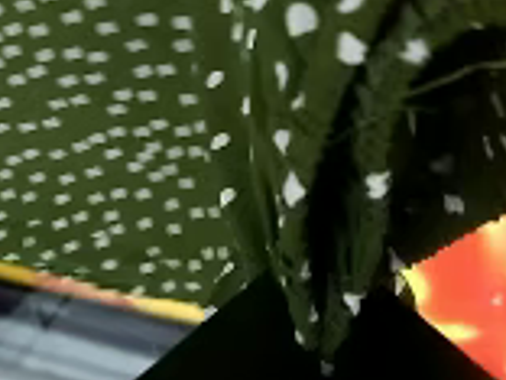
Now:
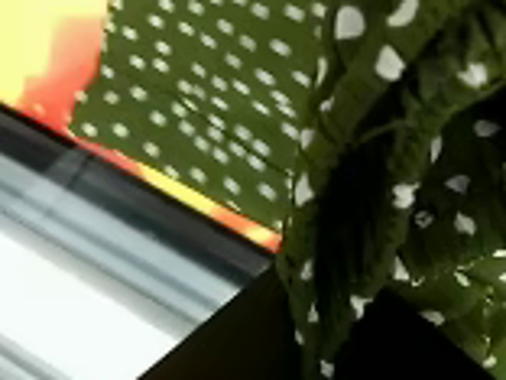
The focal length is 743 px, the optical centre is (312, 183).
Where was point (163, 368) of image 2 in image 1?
on the gripper
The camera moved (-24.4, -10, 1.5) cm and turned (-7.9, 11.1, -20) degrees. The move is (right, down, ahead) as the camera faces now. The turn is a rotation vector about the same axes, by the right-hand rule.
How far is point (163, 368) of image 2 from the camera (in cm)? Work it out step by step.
In image 1: it moves with the camera, so can't triangulate
Depth ≈ 15.4 cm
